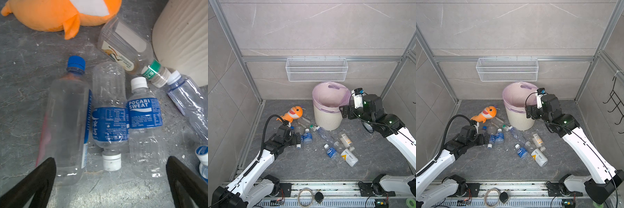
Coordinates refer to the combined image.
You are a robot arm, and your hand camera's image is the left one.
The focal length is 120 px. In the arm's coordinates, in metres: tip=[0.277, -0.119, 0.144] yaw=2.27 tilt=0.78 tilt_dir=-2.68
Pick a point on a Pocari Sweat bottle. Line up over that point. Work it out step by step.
Pocari Sweat bottle: pixel (110, 117)
Spot straight below the gripper: (94, 148)
Error right in the picture ~ 0.015 m
Error up in the picture ~ 0.046 m
Picture right, in the arm's axes = (cos(yaw), sin(yaw)) = (cos(2.27), sin(2.27)) = (-0.644, 0.765)
Picture up, in the arm's axes = (-sin(yaw), cos(yaw)) = (-0.765, -0.644)
Move = error right * picture right + error up * picture up = 0.015 * (-0.644, 0.765) + 0.046 * (-0.765, -0.644) = (-0.045, -0.018) m
New position = tip + move = (0.277, -0.119) + (-0.045, -0.018) = (0.232, -0.137) m
Length of the move = sqrt((-0.045)**2 + (-0.018)**2) = 0.048 m
Lined up before moving (within 0.02 m)? 0.048 >= 0.02, so no
